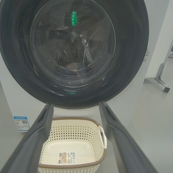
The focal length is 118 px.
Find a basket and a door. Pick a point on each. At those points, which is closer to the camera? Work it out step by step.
Basket: pixel (73, 134), depth ≈ 57.2 cm
Door: pixel (16, 60), depth ≈ 39.6 cm
Comparison: 39.6 < 57.2
Closer to the camera: door
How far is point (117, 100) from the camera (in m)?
0.507
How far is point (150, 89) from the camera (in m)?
1.083
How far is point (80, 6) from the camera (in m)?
0.355
